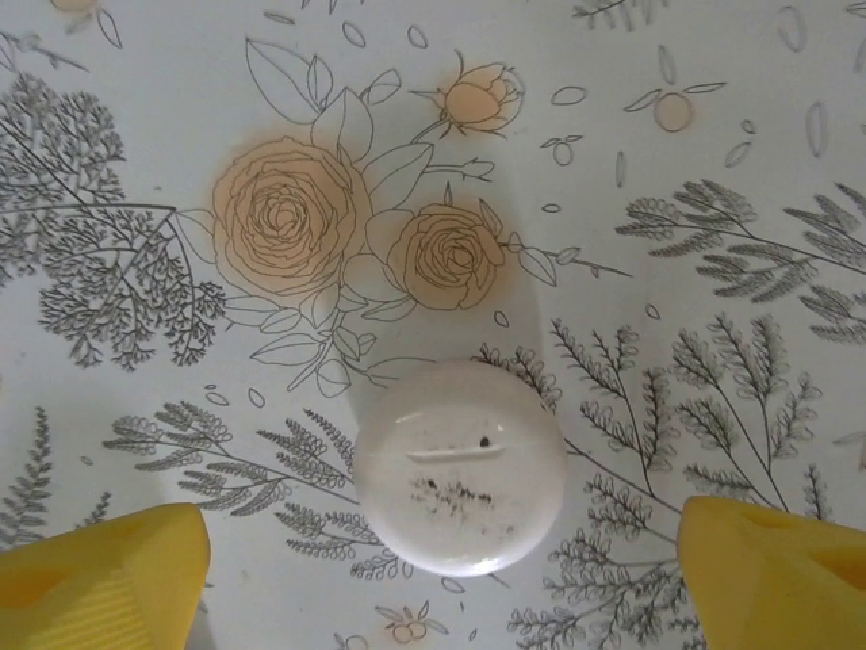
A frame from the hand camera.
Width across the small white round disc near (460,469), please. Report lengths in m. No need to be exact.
0.05 m
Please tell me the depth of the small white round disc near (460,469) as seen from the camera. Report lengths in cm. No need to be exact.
11 cm
